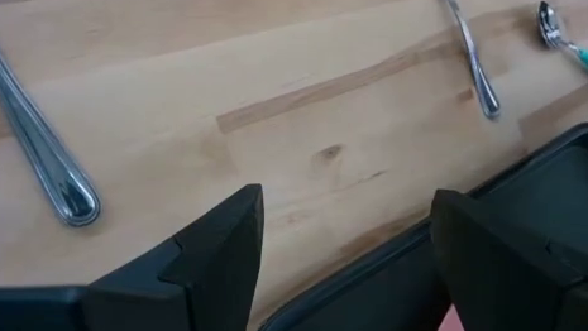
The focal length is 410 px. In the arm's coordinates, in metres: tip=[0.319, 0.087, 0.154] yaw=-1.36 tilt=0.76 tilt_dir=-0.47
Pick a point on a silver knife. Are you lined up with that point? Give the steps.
Silver knife: at (4, 84)
Going straight down, the gripper lands at: (197, 213)
Offset right in the picture ≈ -0.099 m
Offset up in the picture ≈ 0.061 m
Picture right, in the arm's axes = (cos(yaw), sin(yaw)) = (cos(-1.36), sin(-1.36)) = (0.209, -0.978)
Picture up, in the arm's axes = (-sin(yaw), cos(yaw)) = (0.978, 0.209)
Move = offset right * picture right + offset up * picture up = -0.099 * (0.209, -0.978) + 0.061 * (0.978, 0.209) = (0.039, 0.110) m
Goal = tip + move = (0.319, 0.087) + (0.039, 0.110) = (0.358, 0.197) m
Length of the move = sqrt(0.039^2 + 0.110^2) = 0.117 m
Lined up (within 0.02 m)? 0.117 >= 0.02, so no
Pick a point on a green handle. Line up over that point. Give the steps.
Green handle: at (584, 56)
Going straight down, the gripper lands at: (197, 213)
Offset right in the picture ≈ 0.390 m
Offset up in the picture ≈ 0.163 m
Picture right, in the arm's axes = (cos(yaw), sin(yaw)) = (cos(-1.36), sin(-1.36)) = (0.209, -0.978)
Picture up, in the arm's axes = (-sin(yaw), cos(yaw)) = (0.978, 0.209)
Move = offset right * picture right + offset up * picture up = 0.390 * (0.209, -0.978) + 0.163 * (0.978, 0.209) = (0.241, -0.347) m
Goal = tip + move = (0.319, 0.087) + (0.241, -0.347) = (0.560, -0.260) m
Length of the move = sqrt(0.241^2 + (-0.347)^2) = 0.422 m
Lined up already (within 0.02 m)? 0.422 >= 0.02, so no
